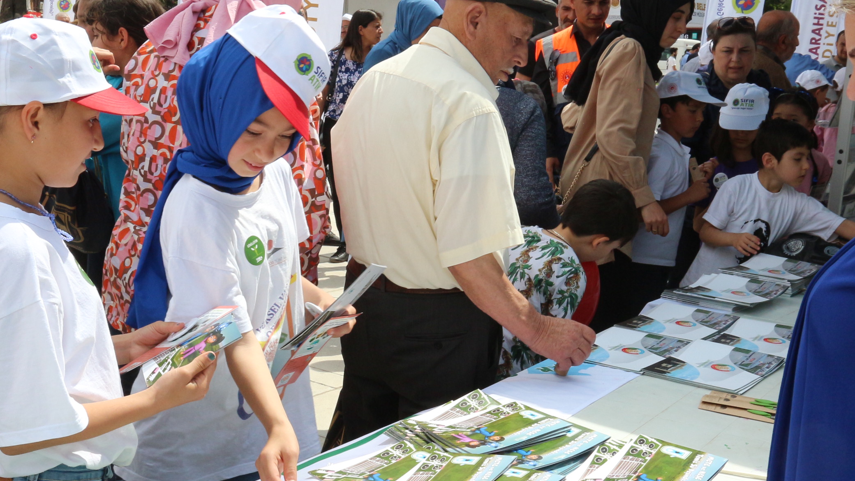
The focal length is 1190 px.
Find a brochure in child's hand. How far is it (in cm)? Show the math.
Position in the image: (188, 343)
Opposite edges: (123, 371), (233, 319)
Span in pixels = sqrt((233 - 123)^2 + (371 - 319)^2) = 122 px
Real span ≈ 15.7 cm
Depth = focal length * real span / span in pixels = 1190 * 15.7 / 122 = 153.1 cm
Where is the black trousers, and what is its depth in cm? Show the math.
Position in the image: (411, 359)
Opposite edges: (324, 441), (484, 313)
Span in pixels = sqrt((484 - 324)^2 + (441 - 313)^2) = 205 px
Real span ≈ 39.1 cm
Depth = focal length * real span / span in pixels = 1190 * 39.1 / 205 = 227.0 cm
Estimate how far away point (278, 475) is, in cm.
159.8
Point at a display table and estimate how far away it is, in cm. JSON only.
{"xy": [648, 419], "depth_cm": 206.7}
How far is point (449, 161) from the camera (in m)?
2.11
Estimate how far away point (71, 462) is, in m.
1.53
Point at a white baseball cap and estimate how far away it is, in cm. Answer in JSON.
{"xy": [40, 68], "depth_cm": 150.6}
